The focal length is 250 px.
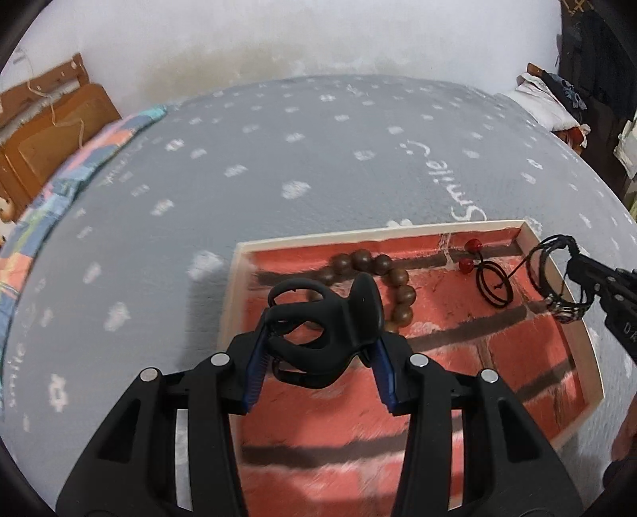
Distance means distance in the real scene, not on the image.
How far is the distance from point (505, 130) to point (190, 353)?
2.926 ft

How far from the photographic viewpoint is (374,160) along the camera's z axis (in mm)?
379

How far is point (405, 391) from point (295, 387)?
0.417 feet

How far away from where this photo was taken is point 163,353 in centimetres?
18.4

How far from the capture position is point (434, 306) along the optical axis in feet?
0.66

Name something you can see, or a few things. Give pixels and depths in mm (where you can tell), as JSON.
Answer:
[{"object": "red-beaded cord", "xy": [488, 278]}, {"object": "tray", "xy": [233, 286], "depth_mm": 193}]

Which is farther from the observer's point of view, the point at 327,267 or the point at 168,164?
the point at 168,164

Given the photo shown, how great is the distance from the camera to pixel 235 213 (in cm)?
30.7

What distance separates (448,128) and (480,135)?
9.6 centimetres

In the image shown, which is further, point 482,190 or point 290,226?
point 482,190

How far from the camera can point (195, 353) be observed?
18.7cm

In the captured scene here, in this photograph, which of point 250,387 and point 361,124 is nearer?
point 250,387

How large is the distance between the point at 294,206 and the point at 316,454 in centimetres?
26.7

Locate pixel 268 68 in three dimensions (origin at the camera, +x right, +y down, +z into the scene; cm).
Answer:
(-24.2, -90.4, 93.0)

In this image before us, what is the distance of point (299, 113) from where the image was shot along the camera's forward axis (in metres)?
0.56

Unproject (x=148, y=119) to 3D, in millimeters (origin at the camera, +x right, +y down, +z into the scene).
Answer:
(-701, -560, 726)

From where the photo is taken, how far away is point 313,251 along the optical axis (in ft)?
0.76

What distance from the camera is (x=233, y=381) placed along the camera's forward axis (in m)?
0.07
